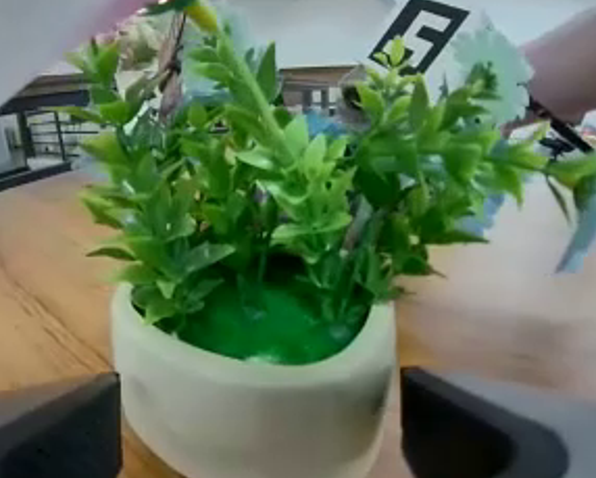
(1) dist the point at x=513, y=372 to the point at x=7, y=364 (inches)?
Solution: I'd say 12.8in.
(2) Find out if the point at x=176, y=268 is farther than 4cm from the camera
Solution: yes
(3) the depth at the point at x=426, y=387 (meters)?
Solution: 0.076m or so.
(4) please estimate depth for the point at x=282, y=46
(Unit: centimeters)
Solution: 497.1cm, roughly.
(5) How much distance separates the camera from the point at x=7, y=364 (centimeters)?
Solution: About 15.2cm.
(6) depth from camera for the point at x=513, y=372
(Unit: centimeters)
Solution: Roughly 17.5cm from the viewpoint.
